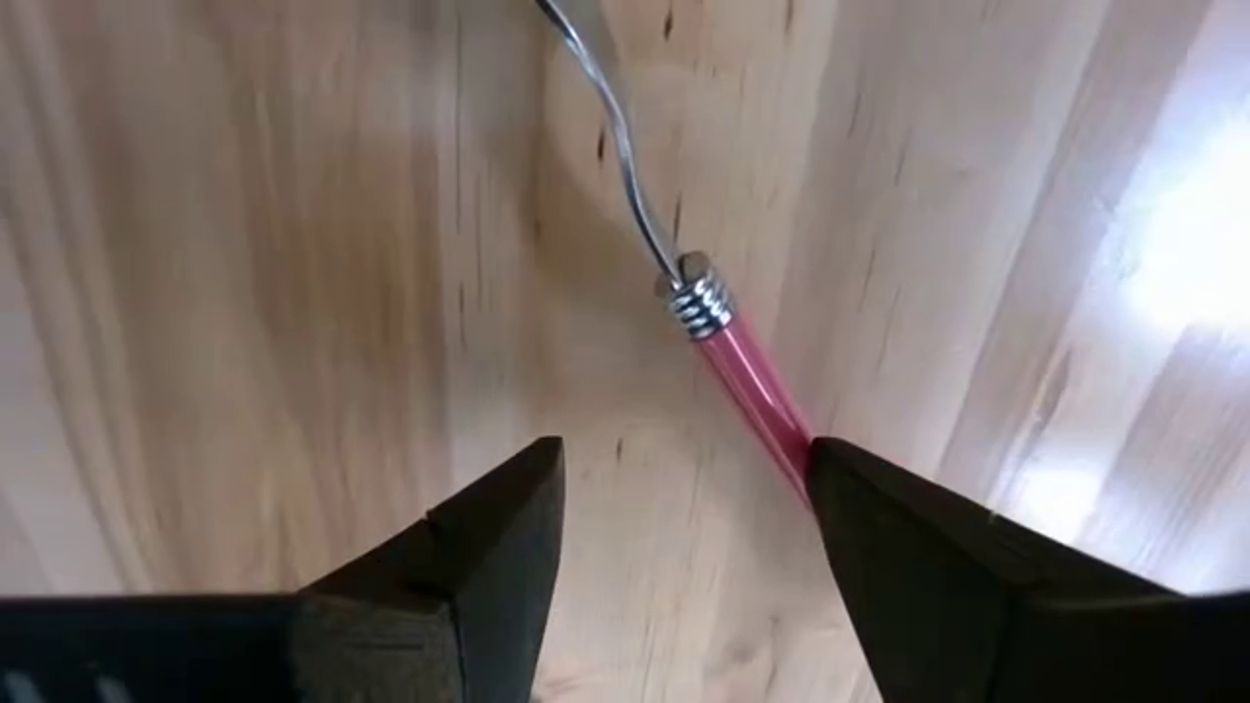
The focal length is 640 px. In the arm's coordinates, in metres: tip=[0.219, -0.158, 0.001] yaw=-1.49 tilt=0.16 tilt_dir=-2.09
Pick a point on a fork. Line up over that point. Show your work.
Fork: at (727, 352)
Where the gripper would land: (679, 418)
Error right in the image ≈ 0.006 m
Error up in the image ≈ 0.018 m
Image right, in the arm's axes = (cos(yaw), sin(yaw)) = (cos(-1.49), sin(-1.49)) = (0.081, -0.997)
Image up, in the arm's axes = (-sin(yaw), cos(yaw)) = (0.997, 0.081)
Move = error right * image right + error up * image up = 0.006 * (0.081, -0.997) + 0.018 * (0.997, 0.081) = (0.018, -0.005) m
Target = tip + move = (0.219, -0.158) + (0.018, -0.005) = (0.237, -0.163) m
Distance to move = sqrt(0.018^2 + (-0.005)^2) = 0.019 m
Lined up before the move (within 0.02 m)? 0.019 < 0.02, so yes
